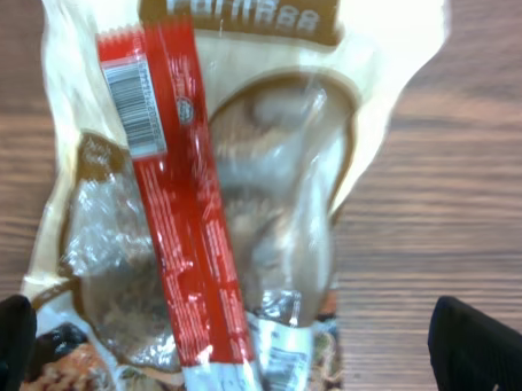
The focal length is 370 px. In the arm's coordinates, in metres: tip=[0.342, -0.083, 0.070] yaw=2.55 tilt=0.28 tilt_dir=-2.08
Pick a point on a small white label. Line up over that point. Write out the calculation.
Small white label: pixel (283, 343)
Spot straight below the gripper: (227, 259)
Gap right in the picture ≈ 0.023 m
Gap up in the picture ≈ -0.038 m
Picture right, in the arm's axes = (cos(yaw), sin(yaw)) = (cos(2.55), sin(2.55)) = (-0.830, 0.558)
Picture up, in the arm's axes = (-sin(yaw), cos(yaw)) = (-0.558, -0.830)
Move = gap right × picture right + gap up × picture up = 0.023 × (-0.830, 0.558) + (-0.038) × (-0.558, -0.830) = (0.002, 0.044) m
Target = tip + move = (0.342, -0.083) + (0.002, 0.044) = (0.344, -0.039) m
Length of the move = √(0.002² + 0.044²) = 0.044 m
Lined up before the move (within 0.02 m)? 0.044 ≥ 0.02, so no
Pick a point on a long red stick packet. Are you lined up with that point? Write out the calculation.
Long red stick packet: pixel (148, 56)
Spot straight below the gripper: (227, 259)
Gap right in the picture ≈ -0.028 m
Gap up in the picture ≈ 0.070 m
Picture right, in the arm's axes = (cos(yaw), sin(yaw)) = (cos(2.55), sin(2.55)) = (-0.830, 0.558)
Picture up, in the arm's axes = (-sin(yaw), cos(yaw)) = (-0.558, -0.830)
Move = gap right × picture right + gap up × picture up = -0.028 × (-0.830, 0.558) + 0.070 × (-0.558, -0.830) = (-0.016, -0.074) m
Target = tip + move = (0.342, -0.083) + (-0.016, -0.074) = (0.326, -0.157) m
Length of the move = √((-0.016)² + (-0.074)²) = 0.076 m
Lined up (within 0.02 m)? 0.076 ≥ 0.02, so no
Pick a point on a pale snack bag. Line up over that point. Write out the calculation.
Pale snack bag: pixel (313, 45)
Spot straight below the gripper: (227, 259)
Gap right in the picture ≈ 0.029 m
Gap up in the picture ≈ 0.076 m
Picture right, in the arm's axes = (cos(yaw), sin(yaw)) = (cos(2.55), sin(2.55)) = (-0.830, 0.558)
Picture up, in the arm's axes = (-sin(yaw), cos(yaw)) = (-0.558, -0.830)
Move = gap right × picture right + gap up × picture up = 0.029 × (-0.830, 0.558) + 0.076 × (-0.558, -0.830) = (-0.066, -0.047) m
Target = tip + move = (0.342, -0.083) + (-0.066, -0.047) = (0.276, -0.130) m
Length of the move = √((-0.066)² + (-0.047)²) = 0.081 m
Lined up before the move (within 0.02 m)? 0.081 ≥ 0.02, so no
